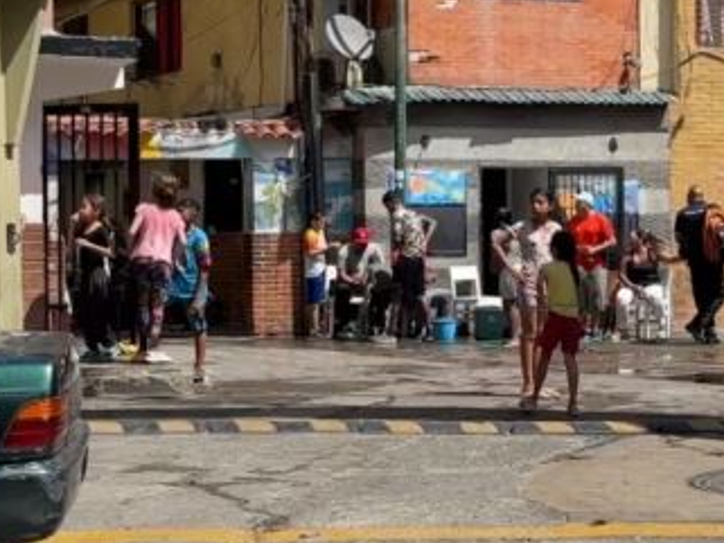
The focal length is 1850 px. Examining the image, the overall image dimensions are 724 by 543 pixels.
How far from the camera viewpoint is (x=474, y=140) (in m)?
24.2

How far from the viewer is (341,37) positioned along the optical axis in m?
23.5

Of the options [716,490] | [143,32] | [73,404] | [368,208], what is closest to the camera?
[73,404]

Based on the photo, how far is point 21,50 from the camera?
11.7 metres

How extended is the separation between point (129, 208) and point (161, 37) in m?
10.2

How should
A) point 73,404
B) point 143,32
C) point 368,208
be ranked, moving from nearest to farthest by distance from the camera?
point 73,404
point 368,208
point 143,32

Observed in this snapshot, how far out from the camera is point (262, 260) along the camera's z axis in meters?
23.5

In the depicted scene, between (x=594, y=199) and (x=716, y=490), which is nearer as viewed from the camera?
(x=716, y=490)

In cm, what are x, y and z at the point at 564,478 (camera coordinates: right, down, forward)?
(109, 111, 991)

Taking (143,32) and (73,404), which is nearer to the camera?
(73,404)

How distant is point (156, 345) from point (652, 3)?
10360mm

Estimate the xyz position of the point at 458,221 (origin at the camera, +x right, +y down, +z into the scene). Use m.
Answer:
(1.27, -0.65, 24.24)

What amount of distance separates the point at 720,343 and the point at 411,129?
5134mm

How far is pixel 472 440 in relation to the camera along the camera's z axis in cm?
1148

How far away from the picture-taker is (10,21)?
11.6m

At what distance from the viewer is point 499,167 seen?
24.5 metres

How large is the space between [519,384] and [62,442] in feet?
30.3

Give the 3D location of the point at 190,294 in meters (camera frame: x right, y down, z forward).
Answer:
(-1.41, 0.18, 15.57)

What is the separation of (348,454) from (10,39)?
10.9 ft

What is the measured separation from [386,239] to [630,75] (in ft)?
13.7

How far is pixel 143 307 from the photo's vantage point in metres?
16.3

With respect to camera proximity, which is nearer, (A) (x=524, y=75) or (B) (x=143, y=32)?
(A) (x=524, y=75)

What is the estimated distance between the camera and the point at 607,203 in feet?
82.2
